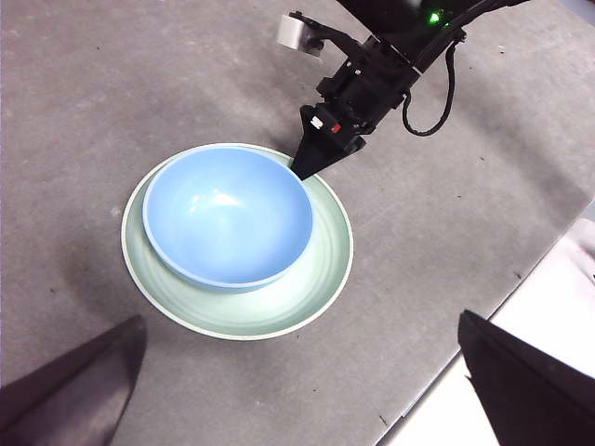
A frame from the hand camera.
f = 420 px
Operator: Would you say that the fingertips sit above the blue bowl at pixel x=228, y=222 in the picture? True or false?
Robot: False.
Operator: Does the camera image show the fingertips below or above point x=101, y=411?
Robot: The fingertips appear above point x=101, y=411 in the camera image.
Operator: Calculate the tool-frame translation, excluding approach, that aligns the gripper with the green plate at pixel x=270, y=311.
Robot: Move 3.0 cm left and 12.5 cm down.
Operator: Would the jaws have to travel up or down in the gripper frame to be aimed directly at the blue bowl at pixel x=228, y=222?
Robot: Shift down.
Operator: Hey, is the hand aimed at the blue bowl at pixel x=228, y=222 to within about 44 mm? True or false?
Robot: false
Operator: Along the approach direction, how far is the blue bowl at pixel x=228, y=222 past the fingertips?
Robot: 27.0 cm from the fingertips.
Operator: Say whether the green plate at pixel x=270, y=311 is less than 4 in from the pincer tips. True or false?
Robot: false
